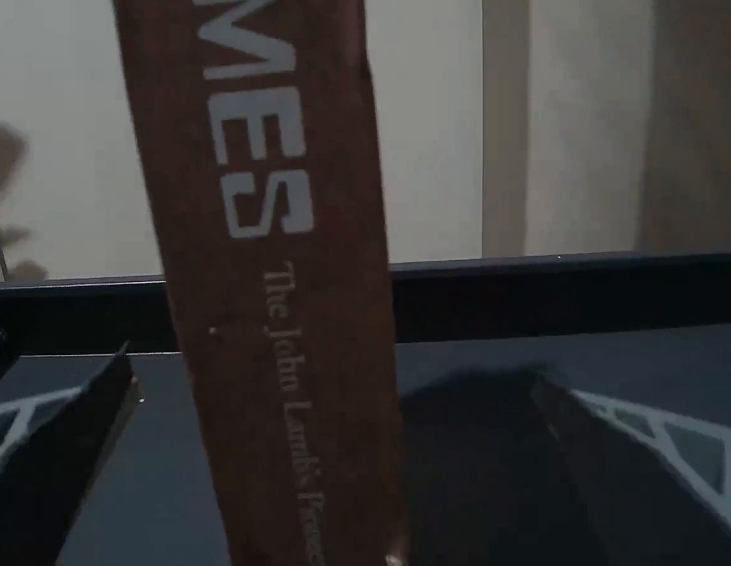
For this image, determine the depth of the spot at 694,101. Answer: About 151.3 cm from the camera.
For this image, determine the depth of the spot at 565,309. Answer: About 38.9 cm from the camera.
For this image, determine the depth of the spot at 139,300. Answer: About 38.4 cm from the camera.
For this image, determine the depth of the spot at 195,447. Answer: About 32.4 cm from the camera.
